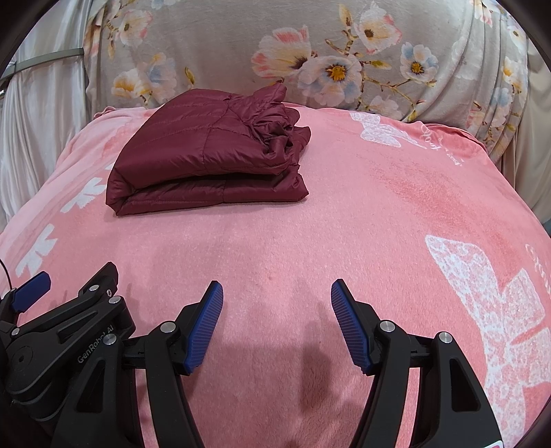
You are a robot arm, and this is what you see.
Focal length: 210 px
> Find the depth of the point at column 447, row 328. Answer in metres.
0.119 m
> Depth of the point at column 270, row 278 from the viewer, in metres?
0.164 m
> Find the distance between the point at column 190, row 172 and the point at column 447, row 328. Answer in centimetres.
28.2 cm
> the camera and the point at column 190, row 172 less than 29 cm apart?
yes
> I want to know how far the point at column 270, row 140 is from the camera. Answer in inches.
8.4 in
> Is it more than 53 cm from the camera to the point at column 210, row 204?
no
